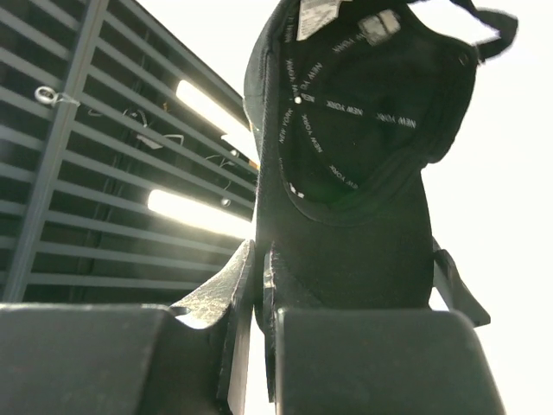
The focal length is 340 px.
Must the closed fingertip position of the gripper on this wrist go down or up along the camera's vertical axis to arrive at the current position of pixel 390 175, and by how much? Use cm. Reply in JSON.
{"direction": "up", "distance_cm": 4.3}

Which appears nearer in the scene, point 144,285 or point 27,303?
point 27,303

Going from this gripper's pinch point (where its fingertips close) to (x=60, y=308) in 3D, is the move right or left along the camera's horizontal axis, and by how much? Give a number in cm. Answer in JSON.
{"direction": "left", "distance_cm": 1.6}

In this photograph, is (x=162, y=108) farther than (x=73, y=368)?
Yes

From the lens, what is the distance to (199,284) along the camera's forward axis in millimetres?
2646

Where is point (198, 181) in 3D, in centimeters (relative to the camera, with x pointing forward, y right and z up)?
(244.9, -56.8, 22.8)

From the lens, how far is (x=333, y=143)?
0.237 metres

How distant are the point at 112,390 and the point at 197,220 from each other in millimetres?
2517

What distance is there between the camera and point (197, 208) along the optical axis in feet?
8.077

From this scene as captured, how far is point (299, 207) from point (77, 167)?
72.83 inches

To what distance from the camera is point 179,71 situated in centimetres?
215.1

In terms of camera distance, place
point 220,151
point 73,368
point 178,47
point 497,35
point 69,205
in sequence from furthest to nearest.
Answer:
1. point 220,151
2. point 178,47
3. point 69,205
4. point 497,35
5. point 73,368

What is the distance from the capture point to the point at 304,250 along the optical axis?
0.651 feet

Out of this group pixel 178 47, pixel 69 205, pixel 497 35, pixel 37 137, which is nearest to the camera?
pixel 497 35

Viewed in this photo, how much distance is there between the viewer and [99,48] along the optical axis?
1.715 metres

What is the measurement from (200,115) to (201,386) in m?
2.485

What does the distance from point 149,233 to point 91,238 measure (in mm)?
366

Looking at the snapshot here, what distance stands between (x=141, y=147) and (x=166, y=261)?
0.781m

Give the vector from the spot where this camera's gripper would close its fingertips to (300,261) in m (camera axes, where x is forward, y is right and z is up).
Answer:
(0.046, 0.020, -0.012)

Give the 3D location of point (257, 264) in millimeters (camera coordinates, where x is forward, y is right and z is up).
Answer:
(134, -7, -20)

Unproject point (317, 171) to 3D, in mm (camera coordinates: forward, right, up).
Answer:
(227, 27, 27)

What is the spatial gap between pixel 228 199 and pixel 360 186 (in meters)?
2.593

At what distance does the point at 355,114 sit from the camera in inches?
9.66

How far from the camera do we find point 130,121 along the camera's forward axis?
6.286 ft

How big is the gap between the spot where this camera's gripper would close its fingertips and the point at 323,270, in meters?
0.067

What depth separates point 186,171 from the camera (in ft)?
7.822
